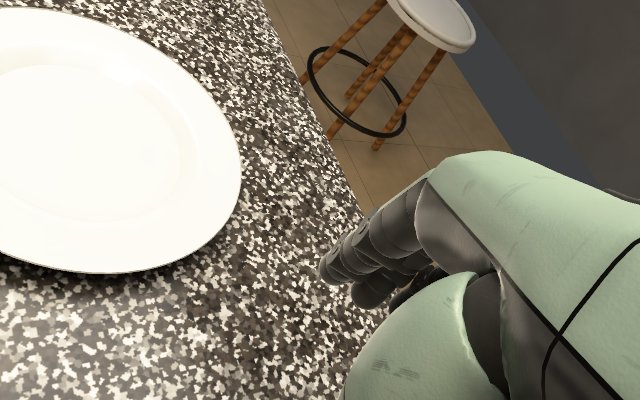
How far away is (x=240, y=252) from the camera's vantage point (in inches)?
18.18

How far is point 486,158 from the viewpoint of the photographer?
12.4 cm

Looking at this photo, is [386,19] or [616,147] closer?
[386,19]

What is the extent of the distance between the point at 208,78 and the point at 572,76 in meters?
3.886

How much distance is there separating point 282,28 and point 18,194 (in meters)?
2.400

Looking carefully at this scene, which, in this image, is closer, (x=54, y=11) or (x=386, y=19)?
(x=54, y=11)

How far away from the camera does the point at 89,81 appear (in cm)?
47.3

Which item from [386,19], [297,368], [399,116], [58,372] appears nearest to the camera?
[58,372]

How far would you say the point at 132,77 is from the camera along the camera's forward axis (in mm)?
494

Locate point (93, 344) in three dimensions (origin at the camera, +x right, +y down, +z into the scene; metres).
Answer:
(-0.147, 0.094, 0.353)

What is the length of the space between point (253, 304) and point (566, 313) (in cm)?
38.6

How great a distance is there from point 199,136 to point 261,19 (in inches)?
10.66

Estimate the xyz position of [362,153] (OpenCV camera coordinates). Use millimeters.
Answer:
(187, -204, 2391)

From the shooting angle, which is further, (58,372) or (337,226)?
(337,226)

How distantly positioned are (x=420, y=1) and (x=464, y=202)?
6.501ft

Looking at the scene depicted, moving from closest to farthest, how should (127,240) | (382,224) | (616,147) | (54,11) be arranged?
(382,224), (127,240), (54,11), (616,147)

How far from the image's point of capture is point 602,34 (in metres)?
3.710

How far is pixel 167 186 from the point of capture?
453 millimetres

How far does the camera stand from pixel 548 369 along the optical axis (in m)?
0.066

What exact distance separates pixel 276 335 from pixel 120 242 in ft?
0.461

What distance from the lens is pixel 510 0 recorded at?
4.229 m

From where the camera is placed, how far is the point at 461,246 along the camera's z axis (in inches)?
4.11

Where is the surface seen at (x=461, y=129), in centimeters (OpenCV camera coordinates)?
(79.6, -39.7, 306.4)
